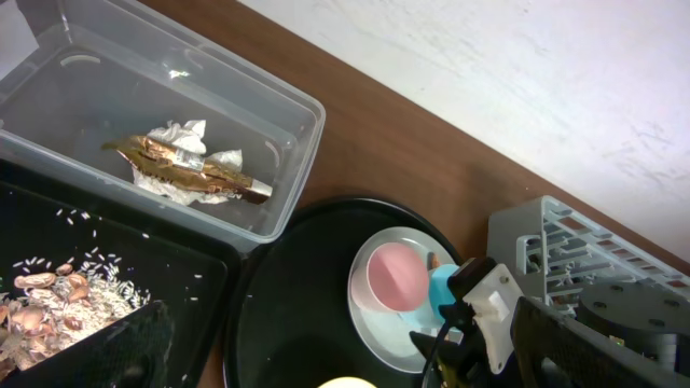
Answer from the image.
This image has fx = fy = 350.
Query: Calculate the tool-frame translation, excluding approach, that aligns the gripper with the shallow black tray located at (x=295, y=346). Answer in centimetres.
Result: left by 5.9 centimetres / down by 26.5 centimetres
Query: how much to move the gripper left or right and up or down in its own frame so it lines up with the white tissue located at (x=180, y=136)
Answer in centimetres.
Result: left by 18.2 centimetres / down by 3.8 centimetres
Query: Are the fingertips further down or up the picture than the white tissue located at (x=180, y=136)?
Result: down
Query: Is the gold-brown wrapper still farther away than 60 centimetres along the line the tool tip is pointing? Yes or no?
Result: no
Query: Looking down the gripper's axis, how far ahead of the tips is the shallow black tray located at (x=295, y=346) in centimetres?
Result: 21.6 centimetres
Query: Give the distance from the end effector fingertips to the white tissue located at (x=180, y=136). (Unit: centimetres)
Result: 35.2 centimetres
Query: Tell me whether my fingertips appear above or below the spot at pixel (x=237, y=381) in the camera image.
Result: above
